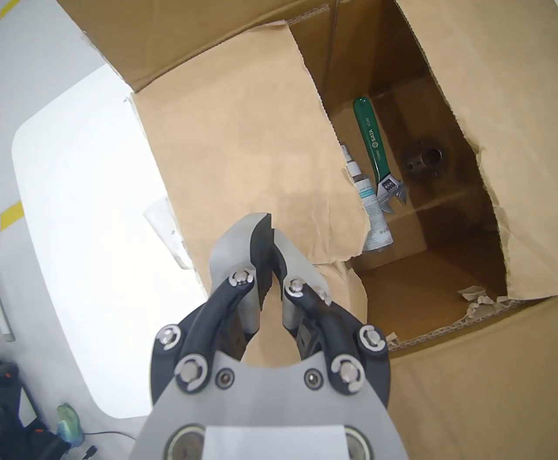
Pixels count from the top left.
I need to know: is the surface at x=332, y=232 nearer the camera than the surface at x=125, y=96 is? yes
What is the depth value of the surface at x=175, y=264? [inches] Somewhere near 12.7in.
Tell me the distance from the viewpoint to the surface at x=211, y=213. [inches] 5.8in or so.
Nearer to camera: the surface at x=393, y=401, or the surface at x=399, y=181? Should be the surface at x=393, y=401.
Estimate the distance between the camera and the surface at x=81, y=180. [inches] The camera is 13.3in from the surface at x=81, y=180.
Could you tell me how far apart the surface at x=393, y=401 and the surface at x=175, y=264 really are? [inches] I get 12.0in.
